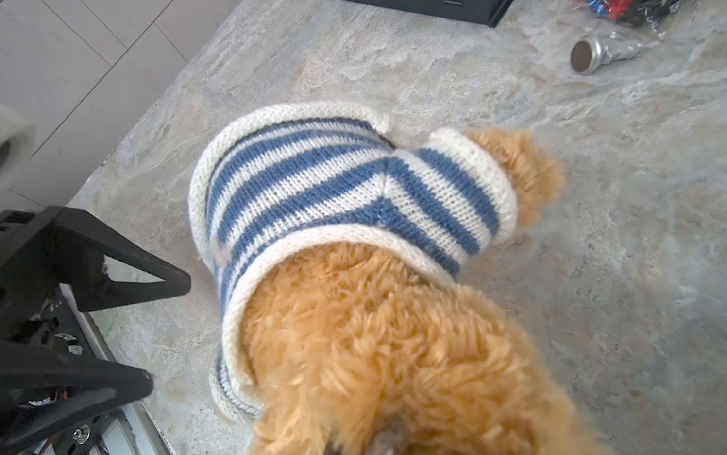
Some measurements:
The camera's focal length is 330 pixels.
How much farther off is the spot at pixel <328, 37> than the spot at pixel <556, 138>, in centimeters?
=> 15.6 centimetres
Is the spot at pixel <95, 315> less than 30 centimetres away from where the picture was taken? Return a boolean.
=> False
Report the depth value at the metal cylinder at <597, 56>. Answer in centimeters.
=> 29.7 centimetres
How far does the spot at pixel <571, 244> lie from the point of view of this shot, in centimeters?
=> 25.9 centimetres
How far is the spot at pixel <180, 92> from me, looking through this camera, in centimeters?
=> 51.5 centimetres
